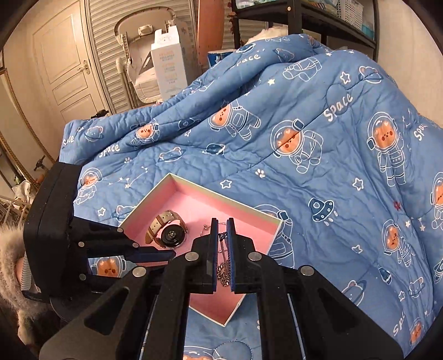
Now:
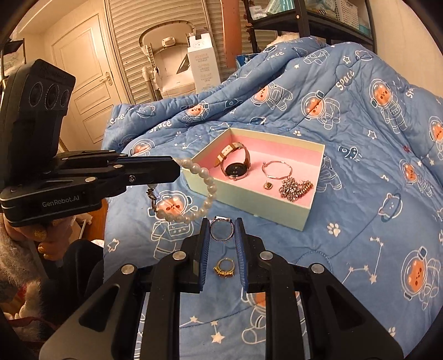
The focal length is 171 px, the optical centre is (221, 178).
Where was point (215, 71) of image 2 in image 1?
[181, 71]
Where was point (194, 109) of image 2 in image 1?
[144, 130]
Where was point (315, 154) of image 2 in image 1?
[269, 225]
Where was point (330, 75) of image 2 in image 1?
[318, 98]
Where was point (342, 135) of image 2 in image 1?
[319, 182]
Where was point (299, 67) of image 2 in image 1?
[274, 84]
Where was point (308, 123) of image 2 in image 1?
[277, 161]
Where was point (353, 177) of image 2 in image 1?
[315, 252]
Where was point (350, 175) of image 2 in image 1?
[311, 249]
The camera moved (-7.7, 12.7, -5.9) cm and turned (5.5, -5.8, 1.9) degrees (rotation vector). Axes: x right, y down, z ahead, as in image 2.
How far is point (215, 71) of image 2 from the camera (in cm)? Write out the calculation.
Same point in image 1: (181, 71)
Lens distortion: too large to triangulate
Depth ≈ 62.8 cm
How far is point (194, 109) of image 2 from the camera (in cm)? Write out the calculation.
Same point in image 1: (144, 130)
Lens distortion: too large to triangulate
Depth ≈ 46.6 cm
